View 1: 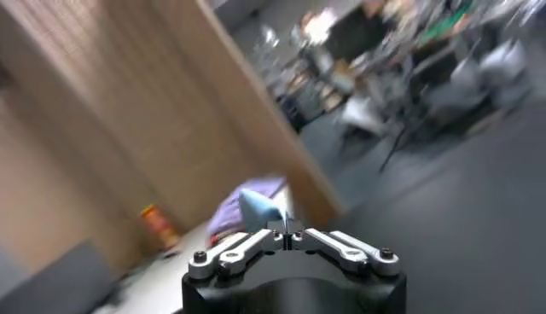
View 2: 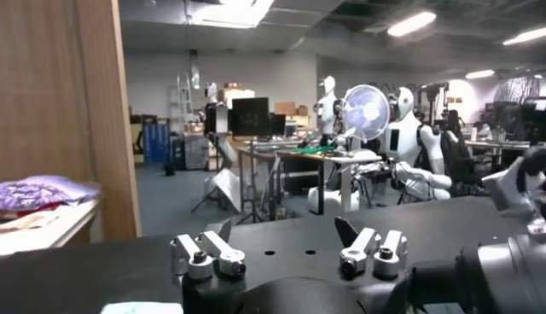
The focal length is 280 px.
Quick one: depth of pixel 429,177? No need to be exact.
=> Maybe 1.7 metres.
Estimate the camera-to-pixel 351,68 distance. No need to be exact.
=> That's 6.7 metres.
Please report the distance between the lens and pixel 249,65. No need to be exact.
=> I'd say 6.9 metres.
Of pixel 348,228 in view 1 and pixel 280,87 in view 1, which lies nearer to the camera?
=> Closer: pixel 348,228 in view 1
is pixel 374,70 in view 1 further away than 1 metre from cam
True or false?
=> true
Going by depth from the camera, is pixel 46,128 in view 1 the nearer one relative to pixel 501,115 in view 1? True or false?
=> true
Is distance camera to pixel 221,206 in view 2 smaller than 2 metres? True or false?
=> false
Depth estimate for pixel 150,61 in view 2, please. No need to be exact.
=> 6.8 metres.
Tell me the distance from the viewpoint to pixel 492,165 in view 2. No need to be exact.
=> 2.8 metres from the camera.
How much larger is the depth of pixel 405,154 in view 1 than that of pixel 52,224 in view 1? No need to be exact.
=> Around 1.1 metres deeper.
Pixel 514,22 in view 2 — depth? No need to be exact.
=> Roughly 5.6 metres.
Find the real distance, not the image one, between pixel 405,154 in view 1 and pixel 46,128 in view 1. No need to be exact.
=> I'd say 2.5 metres.
